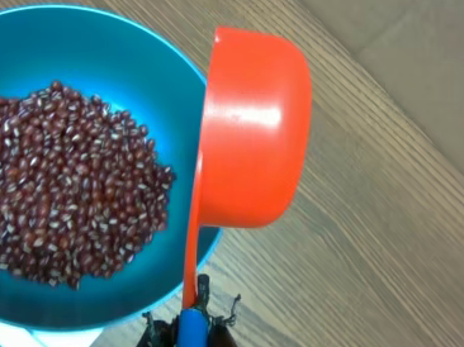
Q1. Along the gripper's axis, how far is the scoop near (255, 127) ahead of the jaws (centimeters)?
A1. 3.1

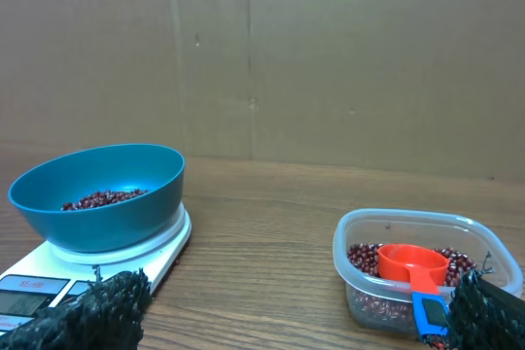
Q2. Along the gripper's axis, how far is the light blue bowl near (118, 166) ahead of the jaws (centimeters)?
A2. 31.3

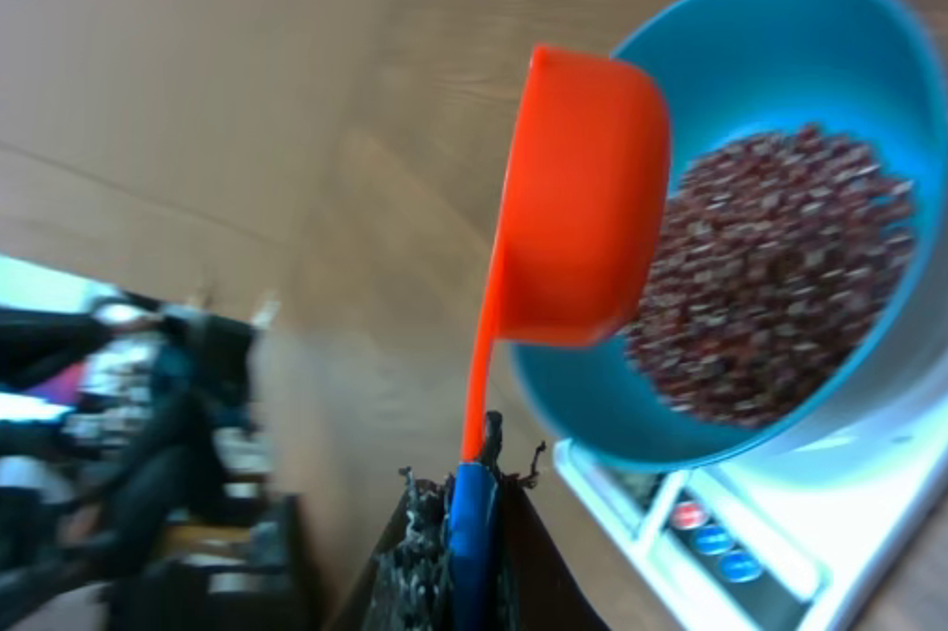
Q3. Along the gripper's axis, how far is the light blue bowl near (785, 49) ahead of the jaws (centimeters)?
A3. 16.2

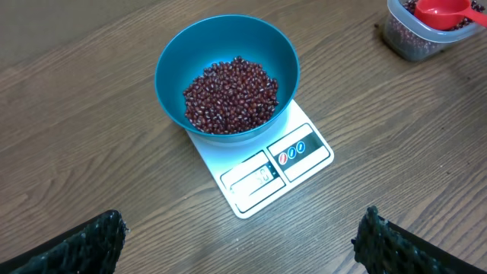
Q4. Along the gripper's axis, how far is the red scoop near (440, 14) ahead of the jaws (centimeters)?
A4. 31.6

